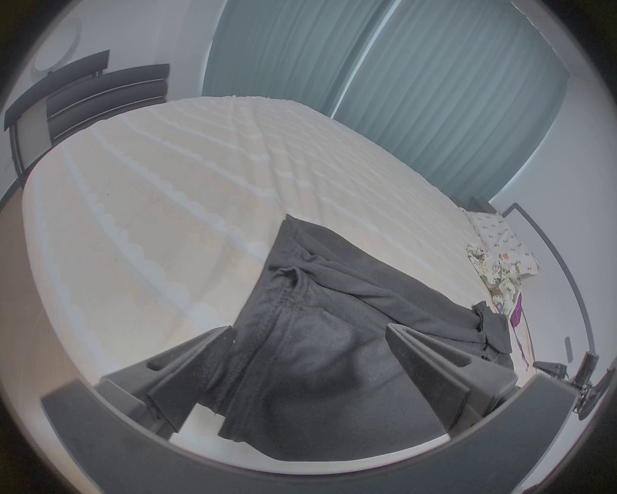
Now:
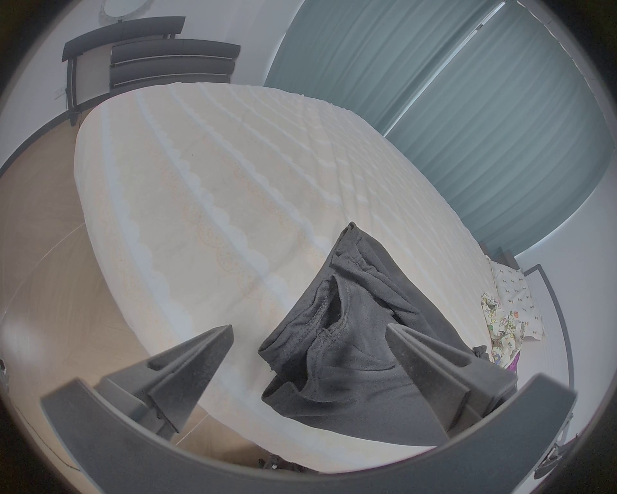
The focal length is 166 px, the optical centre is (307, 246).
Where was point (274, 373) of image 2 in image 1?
[220, 417]
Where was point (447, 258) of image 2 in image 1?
[420, 221]
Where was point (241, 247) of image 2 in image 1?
[159, 281]
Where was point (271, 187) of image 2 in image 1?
[190, 202]
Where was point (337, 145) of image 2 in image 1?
[273, 136]
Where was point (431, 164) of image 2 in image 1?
[385, 133]
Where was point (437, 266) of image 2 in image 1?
[410, 233]
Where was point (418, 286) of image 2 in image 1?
[392, 262]
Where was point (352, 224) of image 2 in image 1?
[287, 216]
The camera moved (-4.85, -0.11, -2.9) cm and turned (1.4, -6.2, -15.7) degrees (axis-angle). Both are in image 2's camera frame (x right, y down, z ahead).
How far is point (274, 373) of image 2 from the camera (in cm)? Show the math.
Match in image 1: (220, 417)
Lens distortion: too large to triangulate
Depth by eye ≈ 10.2 cm
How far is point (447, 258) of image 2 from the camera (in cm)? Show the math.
Match in image 1: (420, 221)
Lens distortion: too large to triangulate
Depth by eye ≈ 39.4 cm
